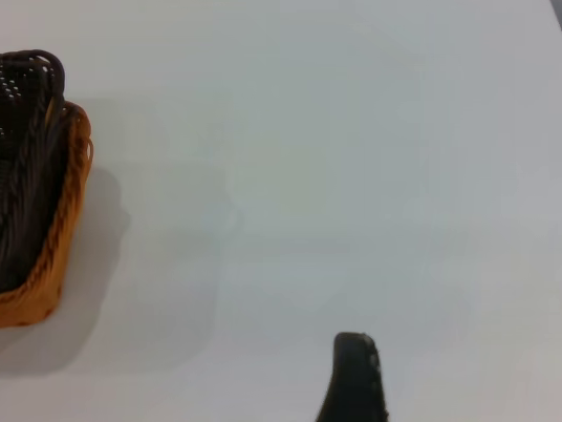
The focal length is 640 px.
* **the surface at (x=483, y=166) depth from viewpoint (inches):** 23.1
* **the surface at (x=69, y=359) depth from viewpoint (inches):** 19.4
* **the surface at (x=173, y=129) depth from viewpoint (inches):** 24.2
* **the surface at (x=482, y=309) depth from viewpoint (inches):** 20.1
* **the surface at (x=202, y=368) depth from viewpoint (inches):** 19.2
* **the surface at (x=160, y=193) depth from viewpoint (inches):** 22.6
